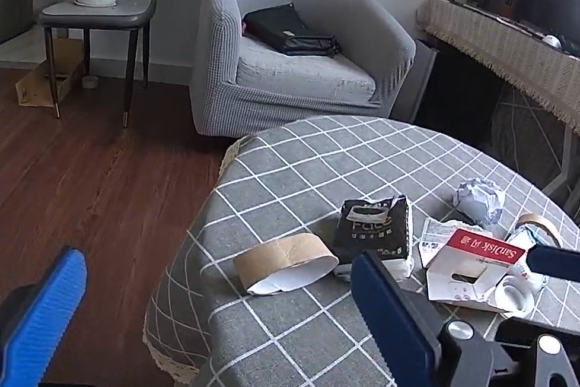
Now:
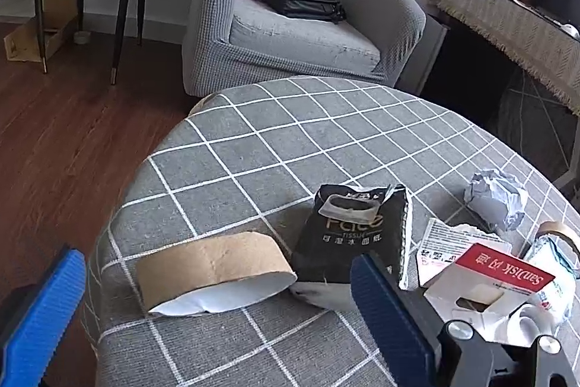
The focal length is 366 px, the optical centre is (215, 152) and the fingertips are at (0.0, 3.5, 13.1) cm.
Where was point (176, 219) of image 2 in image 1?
[246, 232]
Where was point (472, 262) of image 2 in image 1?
[458, 243]
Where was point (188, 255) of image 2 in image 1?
[268, 250]
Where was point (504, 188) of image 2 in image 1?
[484, 191]
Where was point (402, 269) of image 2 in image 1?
[408, 255]
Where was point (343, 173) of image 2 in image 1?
[358, 191]
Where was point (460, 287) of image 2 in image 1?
[452, 265]
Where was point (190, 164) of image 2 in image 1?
[247, 193]
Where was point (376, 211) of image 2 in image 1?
[387, 214]
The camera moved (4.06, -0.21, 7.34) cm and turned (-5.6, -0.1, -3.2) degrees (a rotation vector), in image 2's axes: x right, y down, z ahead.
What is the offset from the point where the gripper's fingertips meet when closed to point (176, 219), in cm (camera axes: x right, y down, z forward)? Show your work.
In image 1: (246, 232)
Lens distortion: small
With the camera's turn undone = (246, 232) rotated by (5.6, 0.1, 3.2) degrees = (243, 197)
Shift in x = 243 − 176 = 67 px
Pixels from centre = 243 − 215 = 28 px
Depth = (focal length × move right − pixels from centre × move ahead) ÷ shift = (366 × 4.06 − 28 × 7.34) ÷ 67 = (1485.96 − 205.52) ÷ 67 = 1280.44 ÷ 67 = 19.1 cm
Right of the camera = (x − centre x) × depth ÷ focal length = (176 − 215) × 19.1 ÷ 366 = -2.0 cm
Down from the camera = (y − centre y) × depth ÷ focal length = (219 − 152) × 19.1 ÷ 366 = 3.5 cm
Offset = (right, down, depth) − fingertips = (-2.0, 3.5, 19.1) − (0.0, 3.5, 13.1) = (-2.0, 0.0, 6.0) cm
Between the fingers? no
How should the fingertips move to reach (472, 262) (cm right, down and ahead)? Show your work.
In image 1: (458, 243)
Lens distortion: too large to triangulate
Estimated depth ≈ 14.6 cm
Right of the camera ≈ 13.2 cm
Down from the camera ≈ 5.6 cm
Offset = (right, down, depth) − fingertips = (13.2, 5.6, 14.6) − (0.0, 3.5, 13.1) = (13.2, 2.1, 1.5) cm
Between the fingers? no
